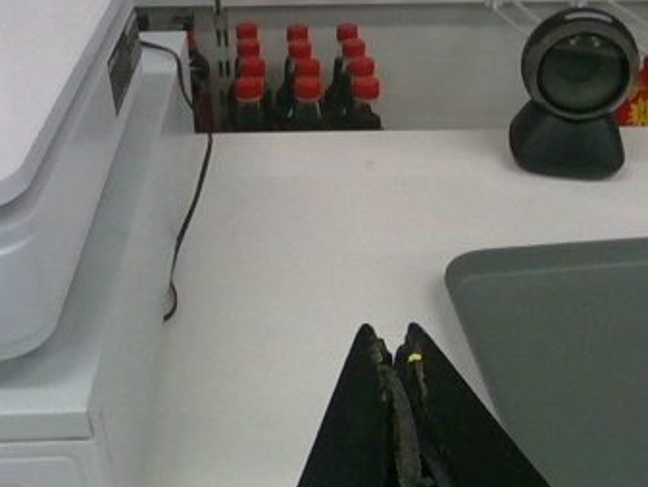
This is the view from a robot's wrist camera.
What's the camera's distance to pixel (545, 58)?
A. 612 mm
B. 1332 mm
A. 612 mm
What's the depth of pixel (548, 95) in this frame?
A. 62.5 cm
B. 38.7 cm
A. 62.5 cm
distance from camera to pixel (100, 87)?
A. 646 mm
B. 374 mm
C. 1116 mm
B. 374 mm
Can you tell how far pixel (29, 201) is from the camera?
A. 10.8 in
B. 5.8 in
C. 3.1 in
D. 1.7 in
A. 10.8 in
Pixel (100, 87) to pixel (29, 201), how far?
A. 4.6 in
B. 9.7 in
A. 4.6 in
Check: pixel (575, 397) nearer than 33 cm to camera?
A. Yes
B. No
B. No
